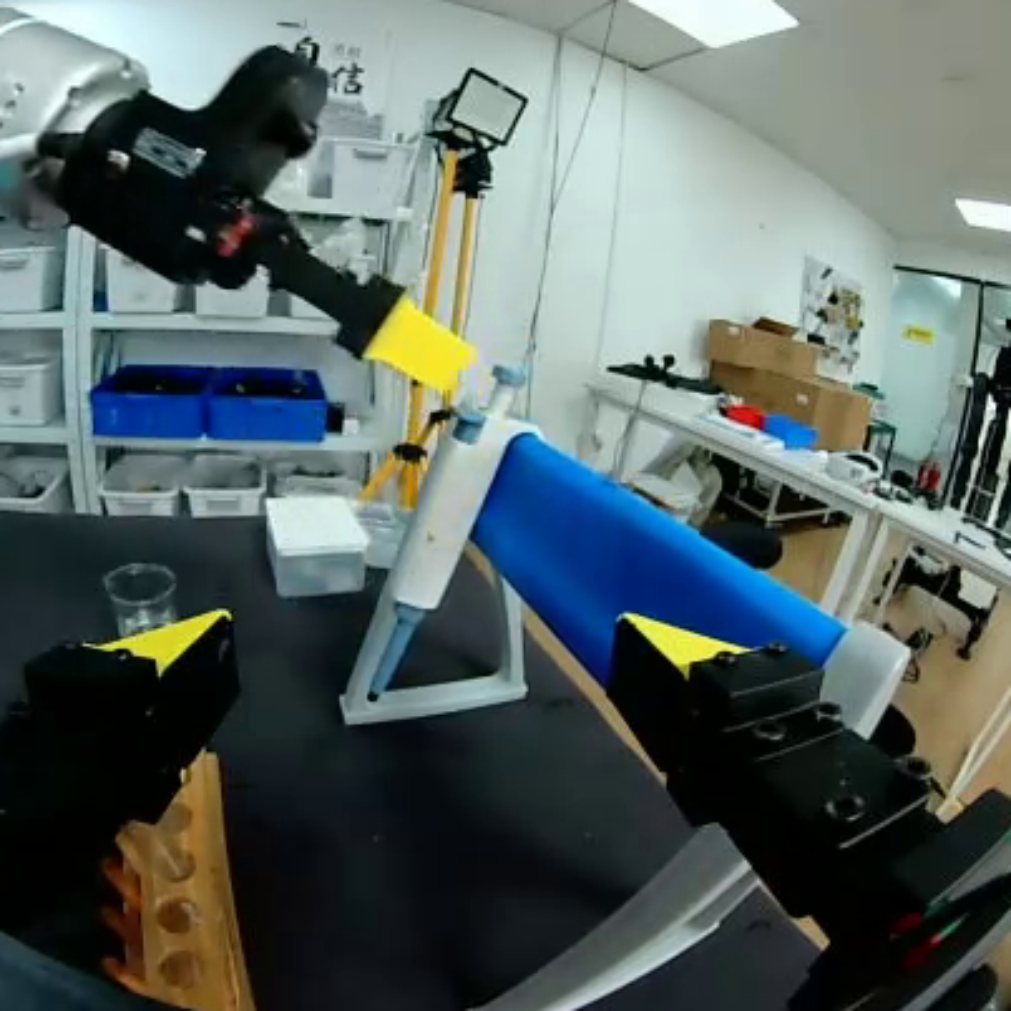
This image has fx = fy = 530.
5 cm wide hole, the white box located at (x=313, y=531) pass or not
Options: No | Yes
No
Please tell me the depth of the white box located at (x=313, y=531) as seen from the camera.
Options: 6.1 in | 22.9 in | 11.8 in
22.9 in
